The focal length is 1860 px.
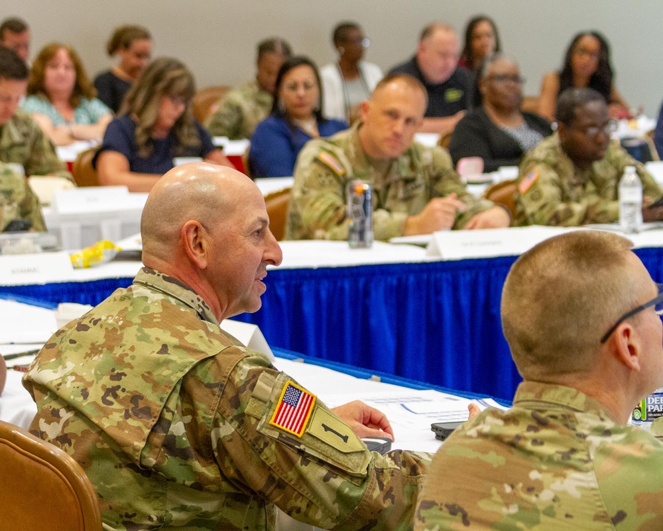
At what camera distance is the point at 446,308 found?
5875 millimetres

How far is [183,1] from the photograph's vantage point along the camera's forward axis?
17.0m

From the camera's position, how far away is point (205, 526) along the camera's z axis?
2.51m

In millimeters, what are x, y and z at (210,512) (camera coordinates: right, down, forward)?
(-161, 328, 2477)

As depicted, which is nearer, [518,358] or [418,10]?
[518,358]

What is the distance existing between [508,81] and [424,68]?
4.50 m

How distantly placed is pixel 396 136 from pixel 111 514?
461cm

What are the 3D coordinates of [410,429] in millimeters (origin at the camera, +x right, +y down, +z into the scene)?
(134, 278, 3152)

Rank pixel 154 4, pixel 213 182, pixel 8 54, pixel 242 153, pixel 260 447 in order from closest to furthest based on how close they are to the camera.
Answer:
pixel 260 447 < pixel 213 182 < pixel 8 54 < pixel 242 153 < pixel 154 4

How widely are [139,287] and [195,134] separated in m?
7.10

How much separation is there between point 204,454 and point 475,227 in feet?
14.0

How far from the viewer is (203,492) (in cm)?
244

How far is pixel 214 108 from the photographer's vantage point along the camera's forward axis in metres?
14.4

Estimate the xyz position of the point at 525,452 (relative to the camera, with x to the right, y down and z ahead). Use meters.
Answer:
(0.20, 0.19, 1.91)

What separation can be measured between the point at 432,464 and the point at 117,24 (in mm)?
15084

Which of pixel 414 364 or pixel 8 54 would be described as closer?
pixel 414 364

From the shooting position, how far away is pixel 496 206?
6.91 metres

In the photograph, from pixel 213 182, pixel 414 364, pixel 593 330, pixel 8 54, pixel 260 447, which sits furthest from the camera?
pixel 8 54

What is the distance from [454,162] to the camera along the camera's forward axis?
1017 cm

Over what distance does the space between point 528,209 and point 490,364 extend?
1436 millimetres

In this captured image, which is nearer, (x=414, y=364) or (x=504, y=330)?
(x=504, y=330)

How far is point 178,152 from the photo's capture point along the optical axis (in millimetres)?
9510

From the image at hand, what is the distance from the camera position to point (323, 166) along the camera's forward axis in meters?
6.91
